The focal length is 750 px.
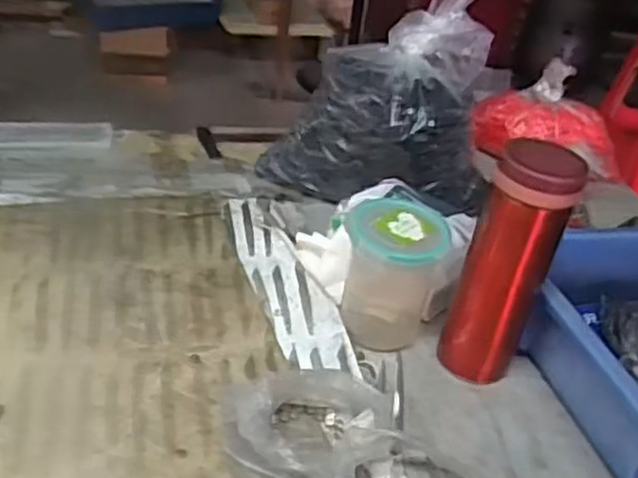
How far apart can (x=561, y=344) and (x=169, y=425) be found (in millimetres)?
305

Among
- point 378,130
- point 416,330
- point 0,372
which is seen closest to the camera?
point 0,372

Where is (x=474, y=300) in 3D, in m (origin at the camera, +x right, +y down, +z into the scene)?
(0.118, 0.047, 0.569)

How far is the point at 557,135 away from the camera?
2.902ft

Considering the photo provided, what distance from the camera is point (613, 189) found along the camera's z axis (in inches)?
33.55

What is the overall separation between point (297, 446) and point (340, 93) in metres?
0.36

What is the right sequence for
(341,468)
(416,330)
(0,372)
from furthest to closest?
(416,330) > (0,372) > (341,468)

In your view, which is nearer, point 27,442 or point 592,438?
point 27,442

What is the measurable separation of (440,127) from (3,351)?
0.43m

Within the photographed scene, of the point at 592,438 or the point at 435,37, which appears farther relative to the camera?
the point at 435,37

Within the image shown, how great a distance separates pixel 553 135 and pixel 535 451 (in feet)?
1.49

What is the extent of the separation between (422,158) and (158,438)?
376 millimetres

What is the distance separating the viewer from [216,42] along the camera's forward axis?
9.005 feet

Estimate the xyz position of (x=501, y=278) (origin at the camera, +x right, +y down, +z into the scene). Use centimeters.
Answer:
(13.4, 2.9, 55.1)

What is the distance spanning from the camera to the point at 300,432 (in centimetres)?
52.4

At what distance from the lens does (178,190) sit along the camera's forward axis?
765 mm

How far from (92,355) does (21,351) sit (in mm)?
51

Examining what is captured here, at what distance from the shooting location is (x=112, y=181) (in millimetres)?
740

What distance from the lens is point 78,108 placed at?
8.292 feet

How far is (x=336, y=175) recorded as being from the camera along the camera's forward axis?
76.0 centimetres

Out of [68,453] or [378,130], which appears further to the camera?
[378,130]

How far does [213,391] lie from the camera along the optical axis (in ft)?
1.80

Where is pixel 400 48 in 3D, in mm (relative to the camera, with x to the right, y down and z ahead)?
(83, -192, 772)
